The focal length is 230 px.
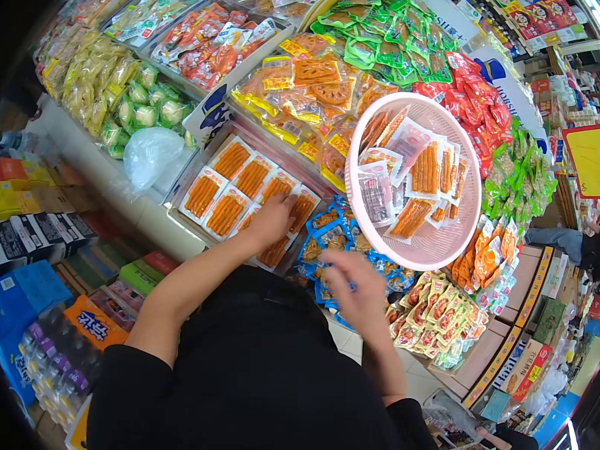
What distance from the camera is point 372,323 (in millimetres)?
269

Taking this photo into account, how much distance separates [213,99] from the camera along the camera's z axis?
350 millimetres

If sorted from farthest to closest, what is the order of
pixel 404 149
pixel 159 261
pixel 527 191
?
1. pixel 159 261
2. pixel 527 191
3. pixel 404 149

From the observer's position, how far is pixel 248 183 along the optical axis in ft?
1.72

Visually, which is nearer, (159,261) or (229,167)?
(229,167)

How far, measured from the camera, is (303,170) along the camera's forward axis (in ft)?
1.73

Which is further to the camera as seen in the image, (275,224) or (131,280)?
(131,280)

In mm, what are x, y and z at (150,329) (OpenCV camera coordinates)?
(-205, 133, 238)

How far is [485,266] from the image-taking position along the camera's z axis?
0.46 m

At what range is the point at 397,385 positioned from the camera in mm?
310

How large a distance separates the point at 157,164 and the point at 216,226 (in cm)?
19.7

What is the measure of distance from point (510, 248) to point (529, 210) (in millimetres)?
152

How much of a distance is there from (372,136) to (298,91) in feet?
0.51

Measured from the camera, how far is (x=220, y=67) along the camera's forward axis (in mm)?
384

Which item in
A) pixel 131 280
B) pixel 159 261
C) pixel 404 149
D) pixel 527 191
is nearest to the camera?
pixel 404 149

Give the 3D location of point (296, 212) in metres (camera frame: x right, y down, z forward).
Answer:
(-0.009, -0.029, 0.535)

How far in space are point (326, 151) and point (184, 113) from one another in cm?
31.6

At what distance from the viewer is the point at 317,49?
14.26 inches

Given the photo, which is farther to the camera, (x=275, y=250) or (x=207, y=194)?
(x=275, y=250)

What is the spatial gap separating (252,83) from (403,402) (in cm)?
60.9

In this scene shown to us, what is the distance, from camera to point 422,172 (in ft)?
1.17

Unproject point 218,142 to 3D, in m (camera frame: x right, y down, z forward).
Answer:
(-0.193, -0.190, 0.489)

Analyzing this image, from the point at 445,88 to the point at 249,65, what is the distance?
0.43 meters
